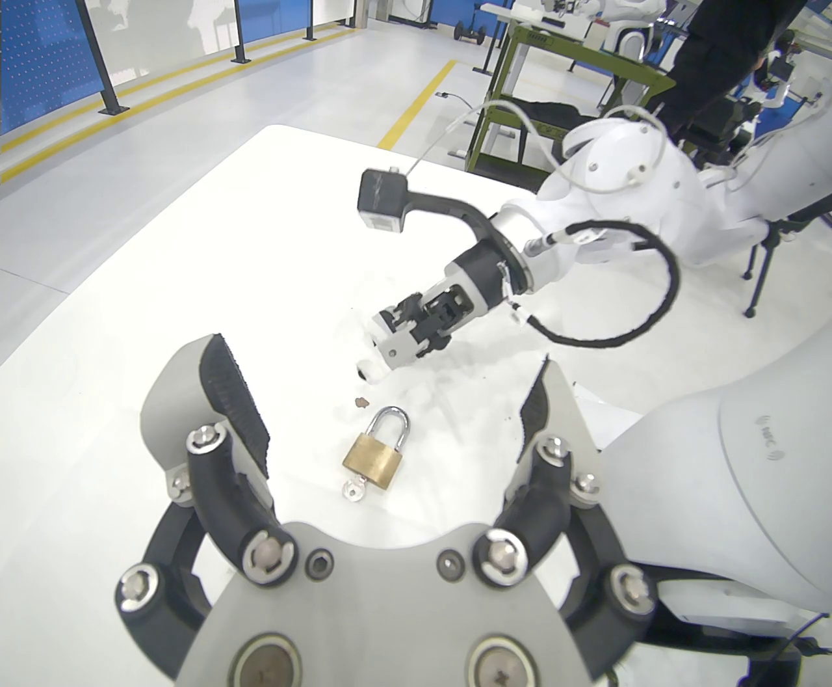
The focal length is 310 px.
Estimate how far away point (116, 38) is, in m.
1.58
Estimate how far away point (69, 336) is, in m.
0.30
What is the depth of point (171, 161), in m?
1.58
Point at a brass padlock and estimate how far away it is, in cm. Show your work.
Location: (374, 461)
Edges: (353, 500), (397, 406)
Size in pixels = sqrt((397 - 353)^2 + (500 - 406)^2) = 104 px
Real size: about 9.6 cm
Depth = focal length * real size / size in pixels = 310 * 9.6 / 104 = 28.6 cm
